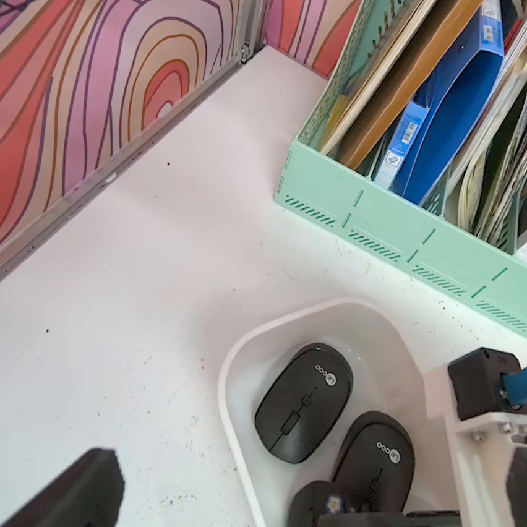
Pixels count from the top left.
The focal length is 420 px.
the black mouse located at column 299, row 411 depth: 33 cm
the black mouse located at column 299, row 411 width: 6 cm
